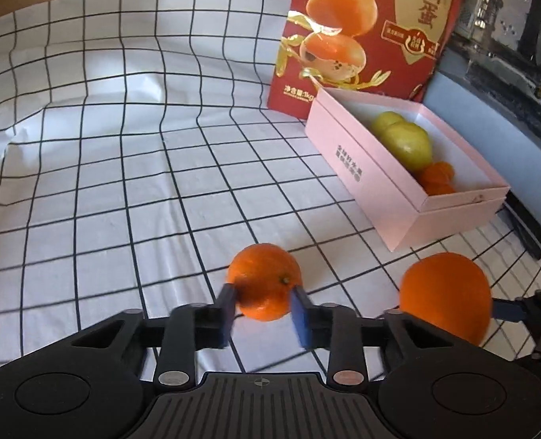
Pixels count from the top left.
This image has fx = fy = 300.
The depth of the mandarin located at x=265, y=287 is 14.8 cm.
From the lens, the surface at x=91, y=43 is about 25.0 cm away.
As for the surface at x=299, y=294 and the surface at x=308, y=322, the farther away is the surface at x=299, y=294.
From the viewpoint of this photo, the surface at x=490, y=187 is 30.9 cm away.
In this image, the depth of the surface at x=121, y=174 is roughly 25.6 cm.
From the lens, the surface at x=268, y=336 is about 18.2 cm away.
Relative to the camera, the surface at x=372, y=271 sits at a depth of 23.5 cm.
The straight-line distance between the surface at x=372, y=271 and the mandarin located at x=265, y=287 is 12.5 cm.
